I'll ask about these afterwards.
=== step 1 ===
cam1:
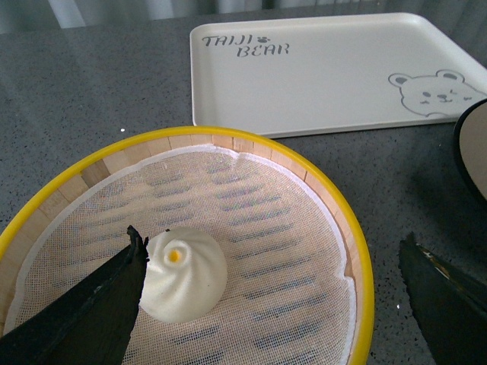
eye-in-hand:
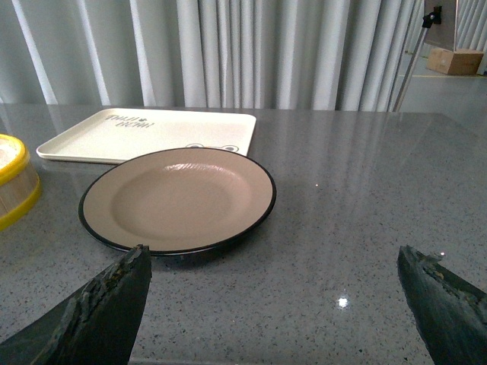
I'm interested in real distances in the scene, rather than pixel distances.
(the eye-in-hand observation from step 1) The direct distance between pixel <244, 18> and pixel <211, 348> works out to 0.664 m.
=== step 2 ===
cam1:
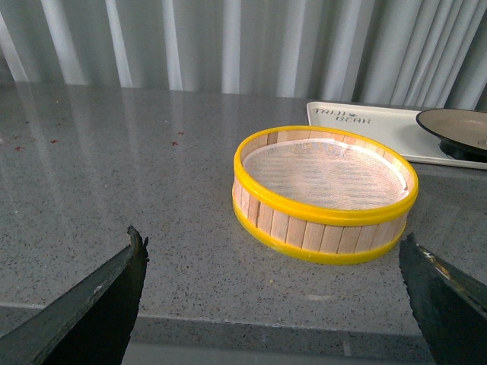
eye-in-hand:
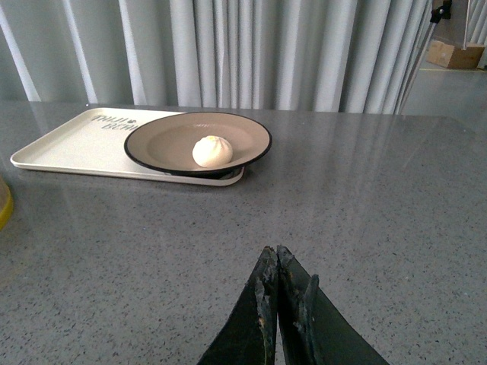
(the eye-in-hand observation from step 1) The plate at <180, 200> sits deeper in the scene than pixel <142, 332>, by 0.143 m.
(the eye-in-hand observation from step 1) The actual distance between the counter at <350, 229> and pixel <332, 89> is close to 0.505 m.
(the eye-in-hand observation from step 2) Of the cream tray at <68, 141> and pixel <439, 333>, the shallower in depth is pixel <439, 333>.
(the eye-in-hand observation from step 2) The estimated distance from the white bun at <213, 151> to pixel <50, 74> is 0.572 m.
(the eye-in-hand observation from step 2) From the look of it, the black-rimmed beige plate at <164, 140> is 0.509 m from the camera.
